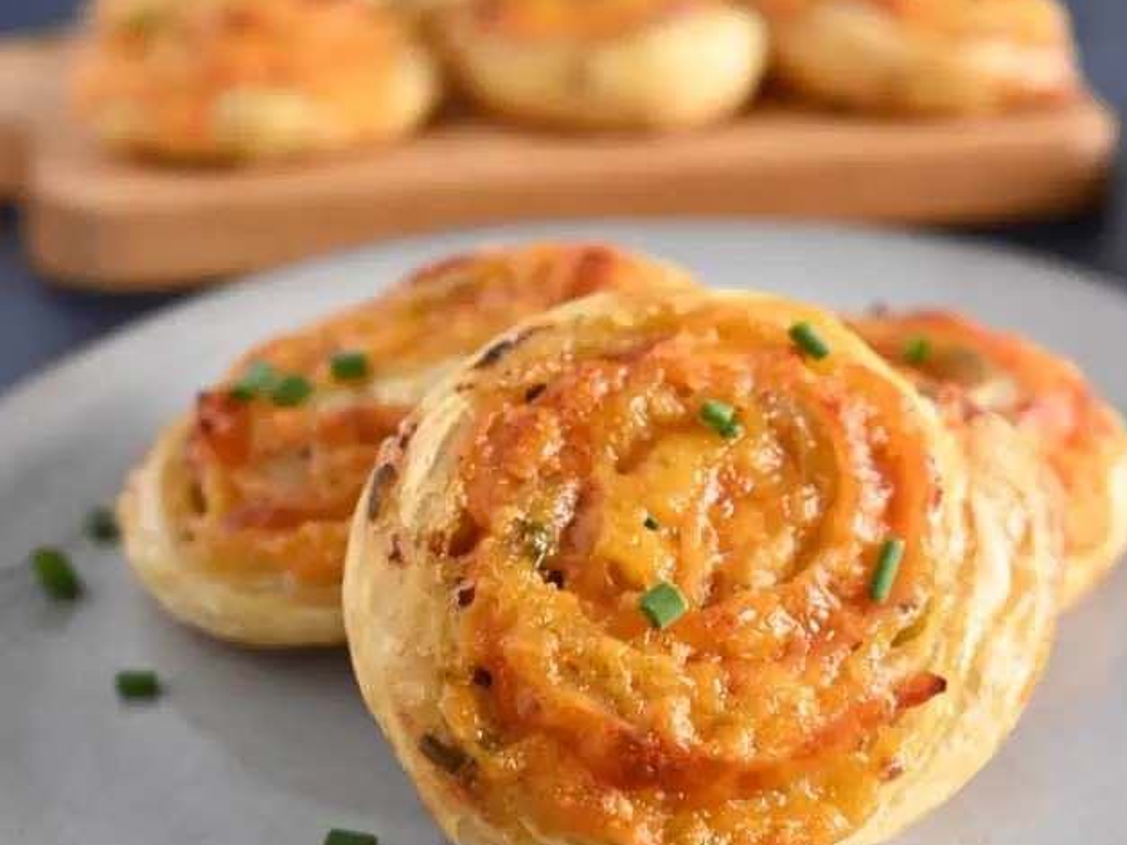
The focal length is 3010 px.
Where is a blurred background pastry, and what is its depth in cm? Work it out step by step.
Pixel: (250, 80)
Endpoints: (69, 88), (434, 72)
Span in pixels = √((434 − 69)² + (88 − 72)²) = 365 px
Actual span ≈ 7.2 cm
Depth = focal length × actual span ÷ span in pixels = 3010 × 7.2 ÷ 365 = 59.4 cm
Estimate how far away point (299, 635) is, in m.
0.455
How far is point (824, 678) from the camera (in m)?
0.419
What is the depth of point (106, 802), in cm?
43.1
